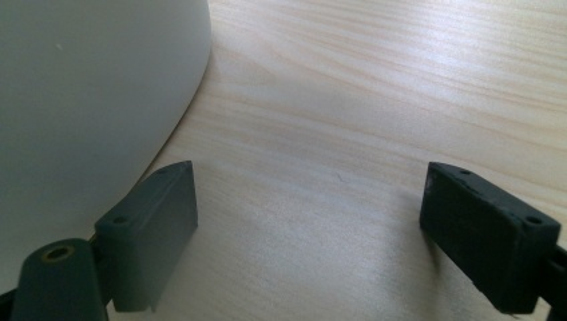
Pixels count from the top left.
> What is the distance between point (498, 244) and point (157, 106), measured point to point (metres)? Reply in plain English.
distance from point (498, 244) to point (157, 106) is roughly 0.11 metres
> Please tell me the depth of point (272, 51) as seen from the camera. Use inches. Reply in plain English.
Looking through the camera, point (272, 51) is about 6 inches away.
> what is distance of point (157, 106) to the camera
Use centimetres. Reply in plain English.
Measured from the camera, point (157, 106) is 11 centimetres away.
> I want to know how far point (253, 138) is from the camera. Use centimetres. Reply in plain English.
The range from the camera to point (253, 138) is 12 centimetres.
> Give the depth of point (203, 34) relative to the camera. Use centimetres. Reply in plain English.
The estimated depth of point (203, 34) from the camera is 13 centimetres.
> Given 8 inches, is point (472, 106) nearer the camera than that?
Yes
